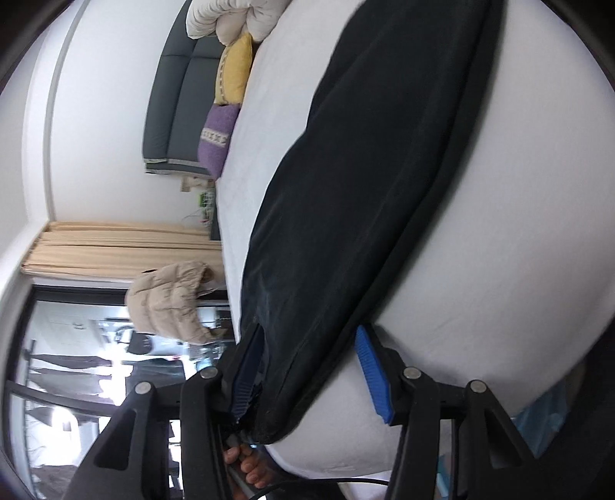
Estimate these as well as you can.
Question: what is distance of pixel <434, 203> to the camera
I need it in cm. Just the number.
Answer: 10.0

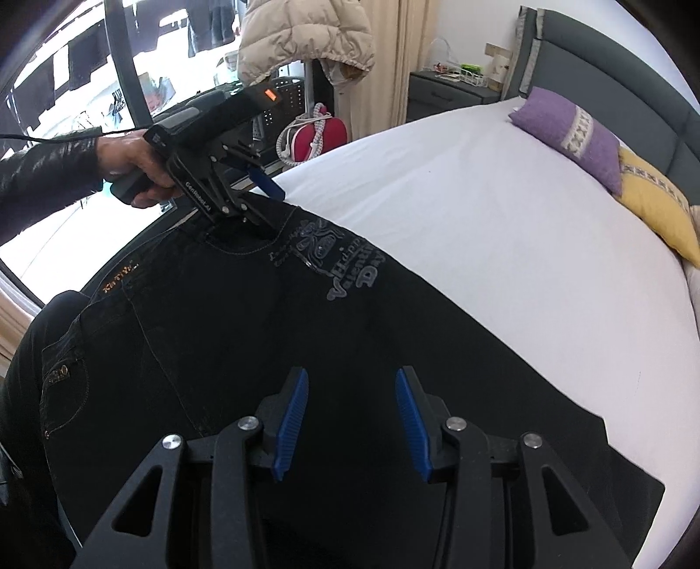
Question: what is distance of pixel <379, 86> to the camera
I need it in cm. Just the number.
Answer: 112.7

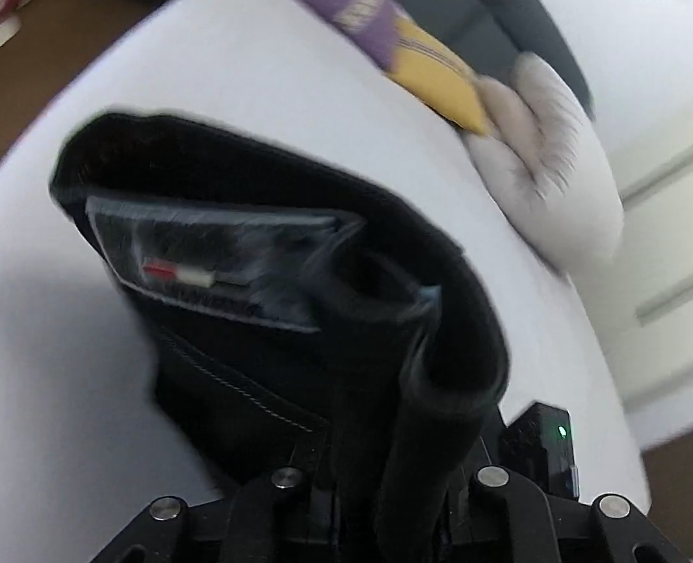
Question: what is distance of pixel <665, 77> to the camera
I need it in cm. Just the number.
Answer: 188.7

